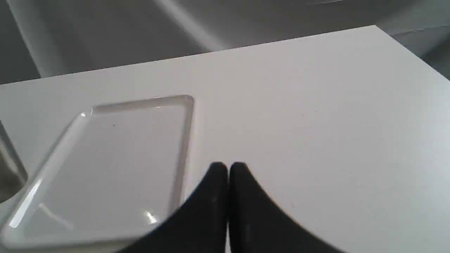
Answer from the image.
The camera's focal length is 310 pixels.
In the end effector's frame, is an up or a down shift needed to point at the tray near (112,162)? down
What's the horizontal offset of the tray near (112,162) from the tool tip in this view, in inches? left: 5.9 in
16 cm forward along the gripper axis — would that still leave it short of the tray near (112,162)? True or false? true
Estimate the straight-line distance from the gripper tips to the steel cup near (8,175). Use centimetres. approx. 36.2 cm
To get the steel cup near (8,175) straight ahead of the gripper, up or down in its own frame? down
